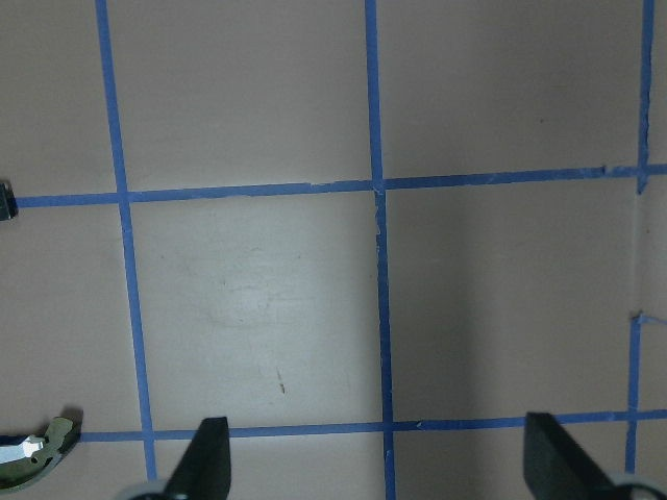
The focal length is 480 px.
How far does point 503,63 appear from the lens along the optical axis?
1.420ft

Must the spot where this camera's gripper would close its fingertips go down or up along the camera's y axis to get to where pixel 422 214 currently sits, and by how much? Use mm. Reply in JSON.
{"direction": "up", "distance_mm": 93}

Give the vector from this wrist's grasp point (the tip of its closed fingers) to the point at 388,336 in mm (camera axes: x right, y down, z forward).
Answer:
(38, 25, 310)

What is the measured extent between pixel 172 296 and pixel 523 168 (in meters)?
0.35

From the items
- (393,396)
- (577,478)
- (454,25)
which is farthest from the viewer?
(393,396)

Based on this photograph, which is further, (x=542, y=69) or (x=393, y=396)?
(x=393, y=396)

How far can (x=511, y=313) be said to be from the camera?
1.524 ft

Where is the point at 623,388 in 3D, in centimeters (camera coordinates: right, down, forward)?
(28.2, 13.4, 47.3)

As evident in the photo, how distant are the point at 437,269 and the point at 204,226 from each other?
0.22 meters

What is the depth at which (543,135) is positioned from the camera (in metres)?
0.44

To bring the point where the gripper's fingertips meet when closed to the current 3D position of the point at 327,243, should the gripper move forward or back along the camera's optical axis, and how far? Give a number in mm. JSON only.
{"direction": "forward", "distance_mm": 298}

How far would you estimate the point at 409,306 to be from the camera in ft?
1.53

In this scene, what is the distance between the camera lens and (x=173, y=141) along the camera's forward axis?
1.466 feet

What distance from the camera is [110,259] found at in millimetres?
463

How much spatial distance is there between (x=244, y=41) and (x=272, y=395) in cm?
33.6

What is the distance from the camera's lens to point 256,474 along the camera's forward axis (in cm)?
49.2

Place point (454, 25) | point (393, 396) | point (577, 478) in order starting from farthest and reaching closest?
1. point (393, 396)
2. point (454, 25)
3. point (577, 478)

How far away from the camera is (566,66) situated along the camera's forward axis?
43.2 cm

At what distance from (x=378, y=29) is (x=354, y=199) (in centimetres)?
15.2

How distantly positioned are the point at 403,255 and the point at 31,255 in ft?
1.17

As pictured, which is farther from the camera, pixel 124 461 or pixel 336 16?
pixel 124 461

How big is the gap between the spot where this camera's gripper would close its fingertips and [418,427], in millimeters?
350

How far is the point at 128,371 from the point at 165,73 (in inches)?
11.34

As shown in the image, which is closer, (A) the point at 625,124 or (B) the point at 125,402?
(A) the point at 625,124

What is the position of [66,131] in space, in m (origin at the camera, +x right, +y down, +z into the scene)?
(-0.250, -0.112, 0.447)

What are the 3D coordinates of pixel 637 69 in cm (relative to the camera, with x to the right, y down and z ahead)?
(27.0, -16.4, 43.2)

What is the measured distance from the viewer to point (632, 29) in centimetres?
42.7
